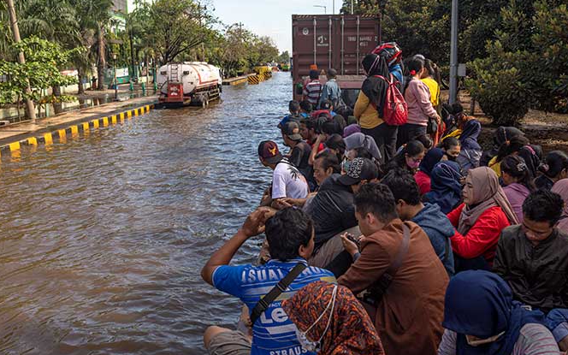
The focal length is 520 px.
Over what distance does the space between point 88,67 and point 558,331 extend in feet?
111

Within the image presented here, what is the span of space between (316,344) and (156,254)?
5008 millimetres

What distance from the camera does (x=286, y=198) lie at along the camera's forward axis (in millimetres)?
5511

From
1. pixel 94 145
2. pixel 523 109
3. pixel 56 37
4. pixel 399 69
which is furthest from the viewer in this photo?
pixel 56 37

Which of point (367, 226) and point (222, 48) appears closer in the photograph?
point (367, 226)

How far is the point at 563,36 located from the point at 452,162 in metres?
5.31

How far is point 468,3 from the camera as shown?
17.0m

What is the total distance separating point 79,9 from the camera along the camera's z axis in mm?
31952

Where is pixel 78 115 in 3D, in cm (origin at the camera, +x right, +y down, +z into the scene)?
(-892, -267, 2264)

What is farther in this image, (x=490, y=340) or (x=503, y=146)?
(x=503, y=146)

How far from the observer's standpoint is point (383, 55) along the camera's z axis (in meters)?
7.43

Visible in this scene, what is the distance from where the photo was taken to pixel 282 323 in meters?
2.58

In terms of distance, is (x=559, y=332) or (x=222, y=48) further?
(x=222, y=48)

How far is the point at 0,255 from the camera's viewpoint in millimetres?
7025

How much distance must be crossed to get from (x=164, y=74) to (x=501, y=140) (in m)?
24.5

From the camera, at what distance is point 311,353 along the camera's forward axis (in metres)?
2.56

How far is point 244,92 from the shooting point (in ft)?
134

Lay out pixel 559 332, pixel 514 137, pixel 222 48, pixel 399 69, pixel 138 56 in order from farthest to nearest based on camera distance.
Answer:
pixel 222 48 > pixel 138 56 > pixel 399 69 > pixel 514 137 > pixel 559 332

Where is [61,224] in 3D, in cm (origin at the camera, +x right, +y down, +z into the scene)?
(-355, 75, 831)

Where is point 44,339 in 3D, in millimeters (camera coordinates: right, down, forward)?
(-2233, 1510, 4863)

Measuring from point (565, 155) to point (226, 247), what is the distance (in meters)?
3.25

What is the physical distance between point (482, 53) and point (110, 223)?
11.6m

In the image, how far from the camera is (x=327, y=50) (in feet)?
51.9
